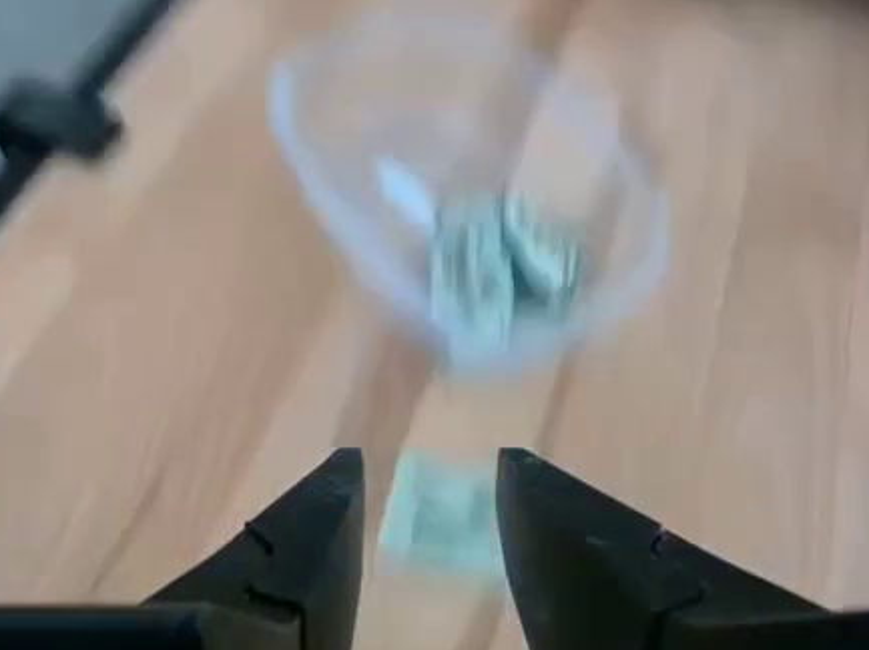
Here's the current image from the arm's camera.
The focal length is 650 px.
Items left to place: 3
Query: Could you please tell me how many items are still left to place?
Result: There are 3 items left to place.
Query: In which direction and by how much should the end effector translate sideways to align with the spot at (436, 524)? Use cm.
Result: right: 1.2 centimeters
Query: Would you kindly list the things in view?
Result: There are two dark gripper fingers, a clear bowl, some pale green flat items in and below the bowl, a black rod-like object and a wooden surface.
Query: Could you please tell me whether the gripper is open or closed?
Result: It is open.
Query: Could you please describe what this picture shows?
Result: A blurry view from a gripper shows its two dark fingers over a wooden surface, with a pale green flat item between them and a clear bowl holding similar green items beyond.
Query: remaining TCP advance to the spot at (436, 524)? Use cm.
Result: 8.1 centimeters
